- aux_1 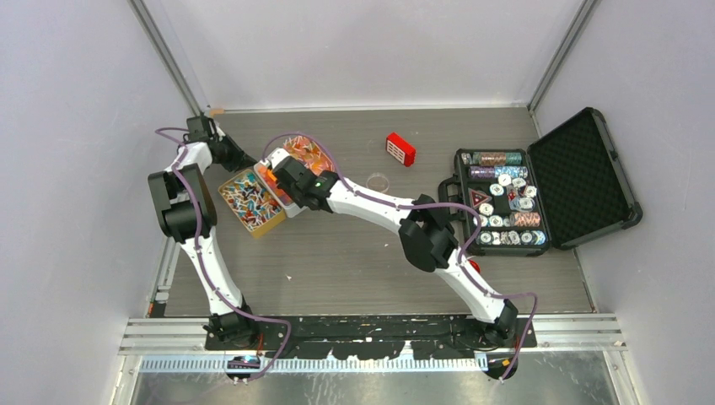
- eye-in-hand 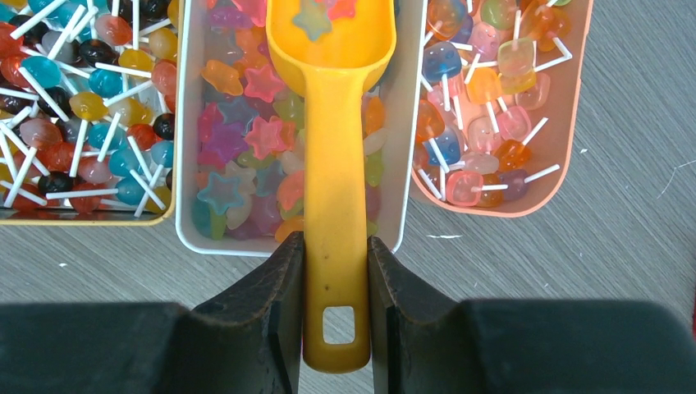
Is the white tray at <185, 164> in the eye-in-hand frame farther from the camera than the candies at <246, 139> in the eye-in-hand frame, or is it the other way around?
candies

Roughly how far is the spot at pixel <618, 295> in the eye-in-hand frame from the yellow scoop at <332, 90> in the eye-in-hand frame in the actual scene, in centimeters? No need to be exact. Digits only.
28

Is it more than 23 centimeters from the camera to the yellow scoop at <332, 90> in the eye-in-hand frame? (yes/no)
no

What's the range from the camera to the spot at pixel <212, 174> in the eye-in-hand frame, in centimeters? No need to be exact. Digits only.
18

